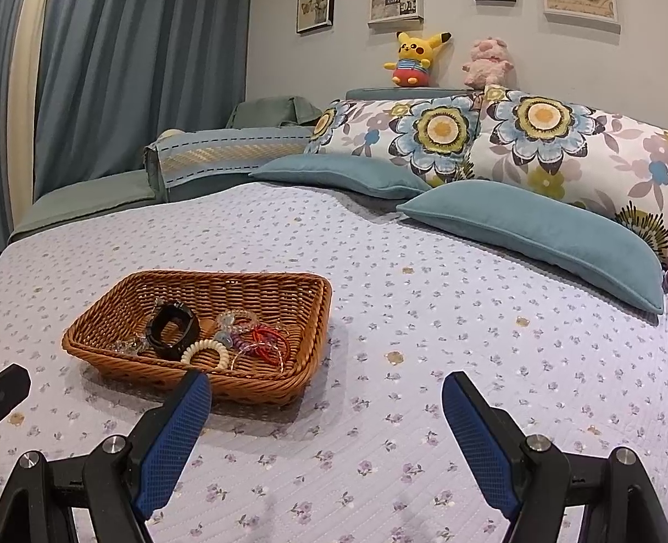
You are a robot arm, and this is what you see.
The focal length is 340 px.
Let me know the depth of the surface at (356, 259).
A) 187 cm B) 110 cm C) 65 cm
C

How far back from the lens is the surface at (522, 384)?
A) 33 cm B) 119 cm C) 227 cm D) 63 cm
A

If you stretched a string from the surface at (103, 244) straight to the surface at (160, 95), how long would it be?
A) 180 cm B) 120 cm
A

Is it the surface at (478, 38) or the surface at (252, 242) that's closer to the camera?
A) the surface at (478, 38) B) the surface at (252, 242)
B

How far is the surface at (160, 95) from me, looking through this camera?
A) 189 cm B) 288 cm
A

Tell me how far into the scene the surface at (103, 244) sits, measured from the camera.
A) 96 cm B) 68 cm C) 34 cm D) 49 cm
B

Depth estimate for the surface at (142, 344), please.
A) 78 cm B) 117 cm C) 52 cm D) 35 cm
D

